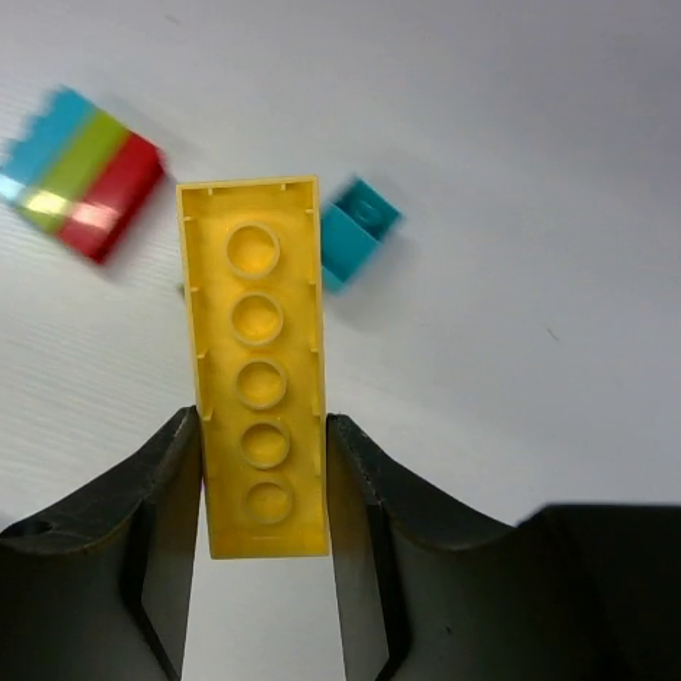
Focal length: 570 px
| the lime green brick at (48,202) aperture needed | 0.019 metres. |
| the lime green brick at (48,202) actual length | 0.062 metres. |
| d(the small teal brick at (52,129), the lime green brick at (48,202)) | 0.036 metres. |
